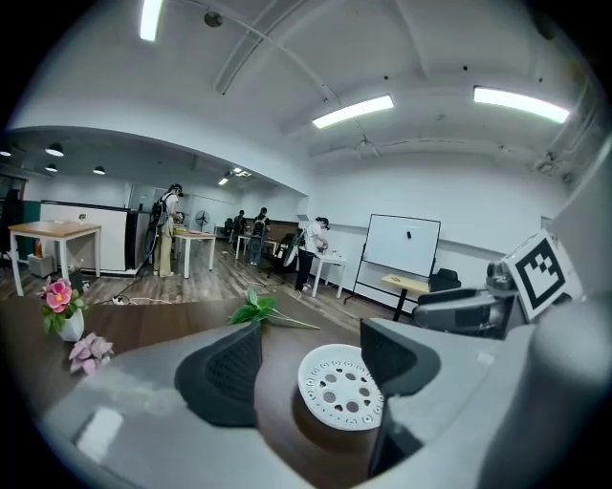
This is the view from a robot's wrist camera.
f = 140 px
Distance from camera to the point at (389, 269): does it exceed 2 meters? Write 1 for yes and 0 for no. 1
Which is nearer to us in this shot, the point at (318, 188) or the point at (347, 249)? The point at (347, 249)
how far between the point at (389, 269) and the point at (231, 182)
A rough figure will do. Approx. 6.4 meters
Tell me the distance from the camera to the point at (253, 198). A rough figure will do. Approx. 5.6 meters
How far back from the lens is the point at (193, 296)? A rough figure will do. Approx. 1.5 meters
